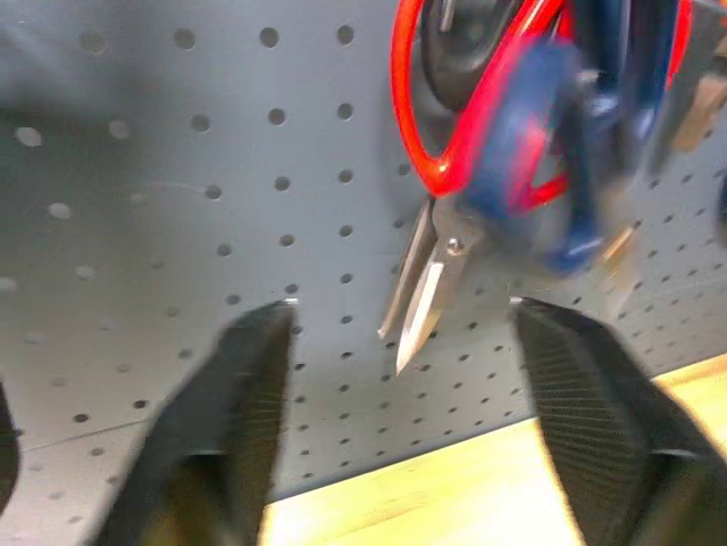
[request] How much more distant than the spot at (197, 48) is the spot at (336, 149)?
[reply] approximately 3.3 centimetres
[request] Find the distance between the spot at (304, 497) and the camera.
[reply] approximately 28.0 centimetres
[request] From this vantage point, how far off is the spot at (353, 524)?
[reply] approximately 26.8 centimetres
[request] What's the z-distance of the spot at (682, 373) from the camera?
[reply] approximately 36.9 centimetres
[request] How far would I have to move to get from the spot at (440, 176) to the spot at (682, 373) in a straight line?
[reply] approximately 34.5 centimetres
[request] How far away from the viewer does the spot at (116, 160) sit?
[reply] approximately 14.9 centimetres
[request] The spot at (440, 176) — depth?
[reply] approximately 14.9 centimetres
